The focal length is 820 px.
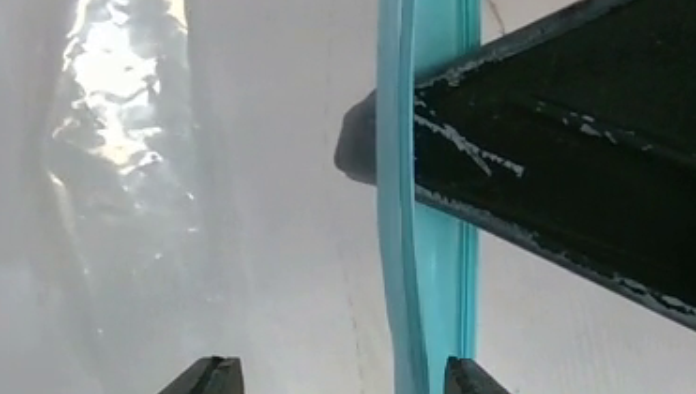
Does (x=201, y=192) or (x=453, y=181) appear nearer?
(x=453, y=181)

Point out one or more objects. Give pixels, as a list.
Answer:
- zipper [400, 250]

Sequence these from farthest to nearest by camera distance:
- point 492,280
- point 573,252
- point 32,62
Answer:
point 492,280 → point 32,62 → point 573,252

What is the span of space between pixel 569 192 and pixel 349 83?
20.6 centimetres

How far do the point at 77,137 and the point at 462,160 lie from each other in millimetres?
203

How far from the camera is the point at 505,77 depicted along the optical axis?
0.146 metres

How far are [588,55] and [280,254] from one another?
0.682ft

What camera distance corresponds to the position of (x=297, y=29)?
336 millimetres

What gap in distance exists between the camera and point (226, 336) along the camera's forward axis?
1.062ft

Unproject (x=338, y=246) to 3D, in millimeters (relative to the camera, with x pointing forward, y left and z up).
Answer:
(338, 5, -21)

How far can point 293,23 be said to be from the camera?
33.5 cm

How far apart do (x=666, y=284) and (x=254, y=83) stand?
0.223m

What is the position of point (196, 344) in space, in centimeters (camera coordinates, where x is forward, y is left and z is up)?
(32.0, 6.1, -5.9)

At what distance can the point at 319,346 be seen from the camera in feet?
1.096

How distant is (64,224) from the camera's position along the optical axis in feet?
1.012

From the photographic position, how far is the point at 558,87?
143 mm

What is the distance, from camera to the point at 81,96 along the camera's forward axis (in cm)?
31.2

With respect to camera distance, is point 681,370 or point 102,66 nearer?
point 102,66
